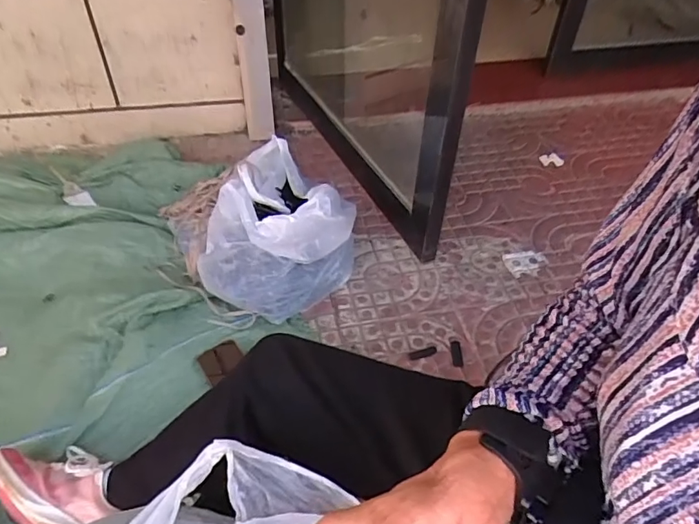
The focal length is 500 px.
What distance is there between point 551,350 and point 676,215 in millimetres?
126

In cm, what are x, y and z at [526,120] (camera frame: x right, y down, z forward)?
(63.1, -50.2, 176.9)

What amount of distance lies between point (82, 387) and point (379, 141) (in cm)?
112.0

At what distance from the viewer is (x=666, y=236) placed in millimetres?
270

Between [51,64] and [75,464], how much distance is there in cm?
98.8

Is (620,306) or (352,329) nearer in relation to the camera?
(620,306)

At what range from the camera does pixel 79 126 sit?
1396mm

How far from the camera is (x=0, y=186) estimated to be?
118.6cm

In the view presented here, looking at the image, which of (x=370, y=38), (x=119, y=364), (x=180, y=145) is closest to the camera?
(x=119, y=364)

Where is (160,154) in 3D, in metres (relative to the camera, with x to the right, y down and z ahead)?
(-0.488, -0.277, 1.284)

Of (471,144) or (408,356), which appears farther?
(471,144)

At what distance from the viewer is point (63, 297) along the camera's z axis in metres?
1.018

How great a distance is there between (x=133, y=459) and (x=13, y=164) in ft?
2.998

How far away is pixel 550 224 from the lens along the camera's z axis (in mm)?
1328

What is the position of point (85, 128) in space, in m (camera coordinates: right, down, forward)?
(-0.746, -0.377, 1.407)

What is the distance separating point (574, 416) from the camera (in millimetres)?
315

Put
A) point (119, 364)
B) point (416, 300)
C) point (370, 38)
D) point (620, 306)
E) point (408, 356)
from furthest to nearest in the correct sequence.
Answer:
point (370, 38)
point (416, 300)
point (408, 356)
point (119, 364)
point (620, 306)

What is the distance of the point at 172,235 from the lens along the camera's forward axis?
3.676ft

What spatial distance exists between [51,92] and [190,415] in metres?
1.064

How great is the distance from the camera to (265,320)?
1.001 meters

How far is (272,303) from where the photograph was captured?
0.989 metres

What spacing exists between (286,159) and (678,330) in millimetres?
1089

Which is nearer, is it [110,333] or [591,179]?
[110,333]
